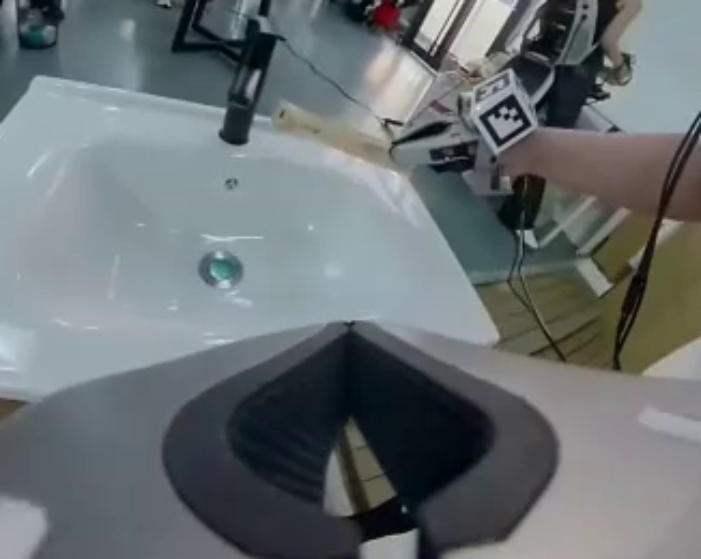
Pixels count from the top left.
Distance of the sink at x=97, y=267 from the lens? In m, please. Answer in JSON.
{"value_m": 0.26}
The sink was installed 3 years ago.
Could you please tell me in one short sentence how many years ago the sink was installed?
The sink was installed 3 years ago.
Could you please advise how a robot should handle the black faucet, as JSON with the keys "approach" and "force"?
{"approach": "move in slowly from an open side, keeping clear of the basin's rim", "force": "gentle"}
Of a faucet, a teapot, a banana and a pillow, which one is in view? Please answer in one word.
Faucet
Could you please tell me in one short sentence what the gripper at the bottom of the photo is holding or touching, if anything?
The gripper at the bottom doesn't appear to be holding anything.
From where this photo was taken, how far away is the point at x=504, y=325? In m, please. Answer in JSON.
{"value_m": 1.30}
